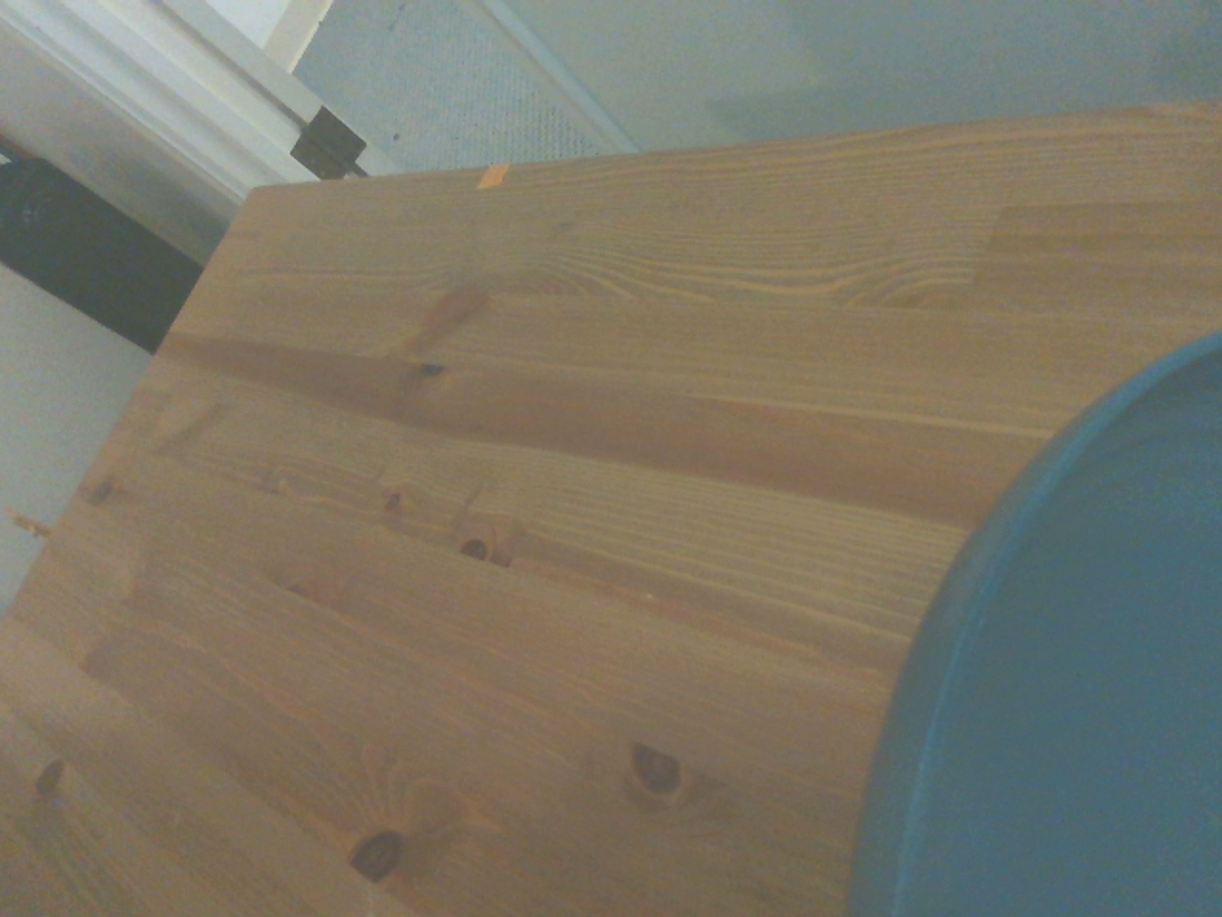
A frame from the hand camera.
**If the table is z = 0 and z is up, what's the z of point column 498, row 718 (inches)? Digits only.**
0.0

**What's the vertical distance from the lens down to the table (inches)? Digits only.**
12.7

